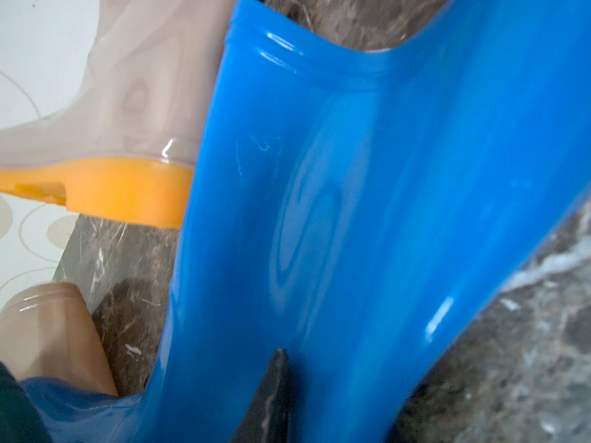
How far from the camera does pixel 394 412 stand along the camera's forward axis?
0.063m

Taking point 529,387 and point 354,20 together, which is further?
point 354,20

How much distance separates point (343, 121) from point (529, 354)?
99 mm

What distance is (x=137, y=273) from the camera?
0.217 meters

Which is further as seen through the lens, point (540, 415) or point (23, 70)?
point (23, 70)

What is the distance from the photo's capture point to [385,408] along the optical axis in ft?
0.211

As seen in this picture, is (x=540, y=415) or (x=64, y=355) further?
(x=64, y=355)

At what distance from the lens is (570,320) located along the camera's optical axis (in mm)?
66

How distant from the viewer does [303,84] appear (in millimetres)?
111

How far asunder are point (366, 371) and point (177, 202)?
0.341 feet

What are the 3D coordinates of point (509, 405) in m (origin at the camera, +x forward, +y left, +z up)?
(0.073, -0.067, -0.054)

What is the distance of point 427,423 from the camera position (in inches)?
3.33

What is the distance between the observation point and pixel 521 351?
0.236 ft

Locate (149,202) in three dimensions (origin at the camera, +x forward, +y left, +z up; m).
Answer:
(0.118, 0.065, 0.008)

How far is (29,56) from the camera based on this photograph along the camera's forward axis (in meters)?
0.251

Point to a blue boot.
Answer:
[347, 229]

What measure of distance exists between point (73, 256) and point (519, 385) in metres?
0.396

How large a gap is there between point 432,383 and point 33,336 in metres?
0.297
